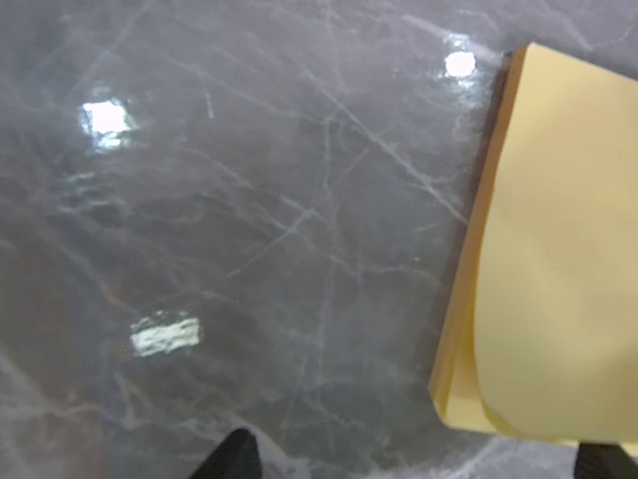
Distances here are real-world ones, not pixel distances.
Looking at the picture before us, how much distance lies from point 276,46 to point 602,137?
2.84 inches

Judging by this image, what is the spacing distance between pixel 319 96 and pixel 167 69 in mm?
31

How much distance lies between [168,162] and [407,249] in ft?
0.175

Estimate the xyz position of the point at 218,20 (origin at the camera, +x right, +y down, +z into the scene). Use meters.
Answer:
(-0.020, -0.042, 0.101)

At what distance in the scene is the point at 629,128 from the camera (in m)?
0.091

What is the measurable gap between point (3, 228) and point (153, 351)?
3.7 centimetres

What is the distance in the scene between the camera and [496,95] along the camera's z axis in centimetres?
10.1

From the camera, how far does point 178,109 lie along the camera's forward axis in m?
0.105

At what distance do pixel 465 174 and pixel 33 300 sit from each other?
9.3 cm

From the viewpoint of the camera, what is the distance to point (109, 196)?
109mm

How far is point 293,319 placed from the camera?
0.370 ft

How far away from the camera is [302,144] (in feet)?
0.344

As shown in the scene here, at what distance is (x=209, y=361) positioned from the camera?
11.5 cm

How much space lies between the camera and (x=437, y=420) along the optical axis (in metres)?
0.116

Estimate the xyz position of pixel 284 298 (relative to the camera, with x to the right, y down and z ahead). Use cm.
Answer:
(-0.6, 1.2, 11.2)

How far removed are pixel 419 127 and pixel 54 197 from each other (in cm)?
7.6

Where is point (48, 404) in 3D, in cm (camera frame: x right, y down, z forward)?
(-5.4, 3.1, 11.8)

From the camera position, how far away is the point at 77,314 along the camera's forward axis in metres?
0.114
